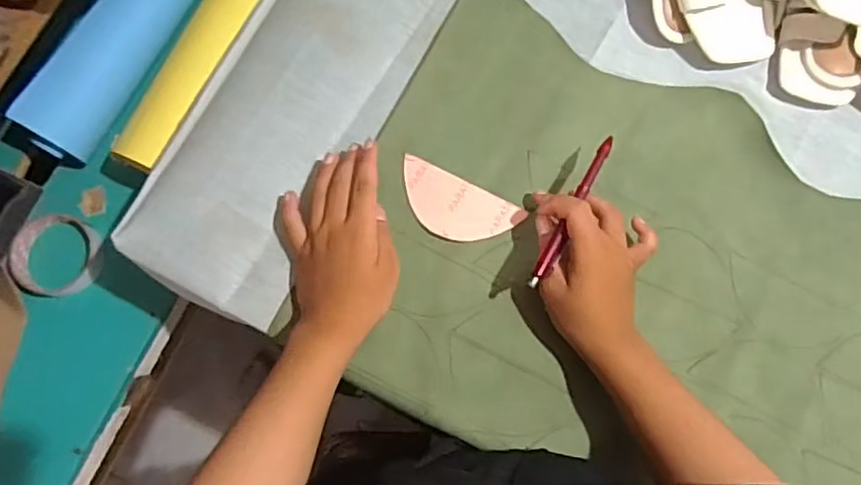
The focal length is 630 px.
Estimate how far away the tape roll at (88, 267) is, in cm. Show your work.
Opposite edges: (8, 255), (102, 255)
Real size across the view ~ 9.5 cm
Apparent size = 102 - 8 = 94 px
Depth = focal length * real size / apparent size = 630 * 9.5 / 94 = 63.7 cm
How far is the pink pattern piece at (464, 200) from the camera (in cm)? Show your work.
Opposite edges: (403, 160), (526, 219)
Real size across the view ~ 11.3 cm
Apparent size = sqrt((526 - 403)**2 + (219 - 160)**2) = 136 px
Depth = focal length * real size / apparent size = 630 * 11.3 / 136 = 52.3 cm
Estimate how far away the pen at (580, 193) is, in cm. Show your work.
Opposite edges: (613, 137), (531, 287)
Real size across the view ~ 13.0 cm
Apparent size = sqrt((613 - 531)**2 + (287 - 137)**2) = 171 px
Depth = focal length * real size / apparent size = 630 * 13.0 / 171 = 47.9 cm
